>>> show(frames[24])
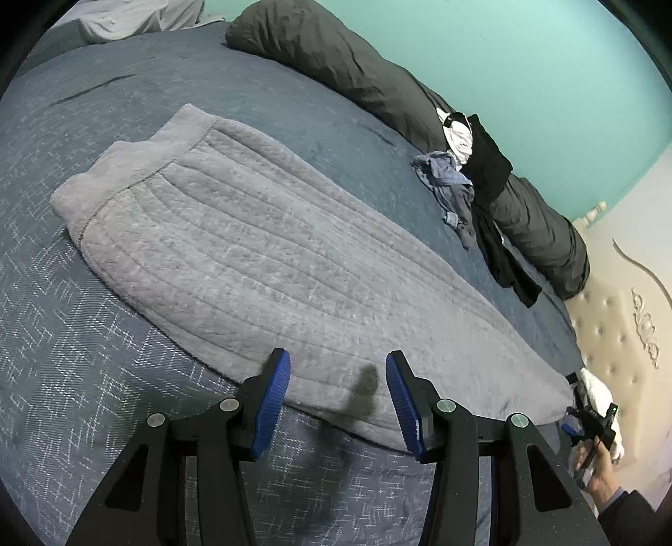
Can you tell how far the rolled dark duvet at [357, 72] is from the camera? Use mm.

516 millimeters

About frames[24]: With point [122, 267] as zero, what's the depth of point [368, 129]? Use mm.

424 millimeters

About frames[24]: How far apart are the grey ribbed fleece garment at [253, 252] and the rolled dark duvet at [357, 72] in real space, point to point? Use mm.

663 millimeters

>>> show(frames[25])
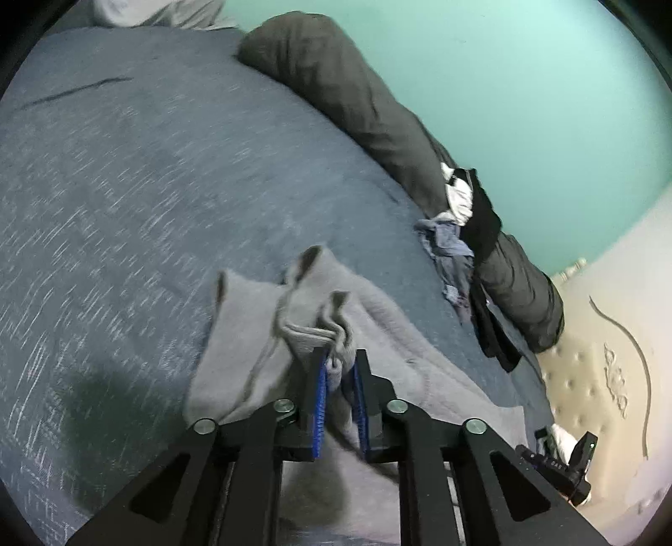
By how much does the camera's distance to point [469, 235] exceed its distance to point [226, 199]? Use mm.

504 millimeters

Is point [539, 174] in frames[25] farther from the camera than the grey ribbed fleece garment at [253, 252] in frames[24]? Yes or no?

yes

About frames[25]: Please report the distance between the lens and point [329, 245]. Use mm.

273 millimeters

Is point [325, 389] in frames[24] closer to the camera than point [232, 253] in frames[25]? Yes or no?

yes

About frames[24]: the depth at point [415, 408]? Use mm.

76 millimeters

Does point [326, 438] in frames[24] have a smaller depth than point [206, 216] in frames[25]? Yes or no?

yes

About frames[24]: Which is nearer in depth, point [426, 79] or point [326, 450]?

point [326, 450]

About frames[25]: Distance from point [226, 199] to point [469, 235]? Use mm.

714 millimeters

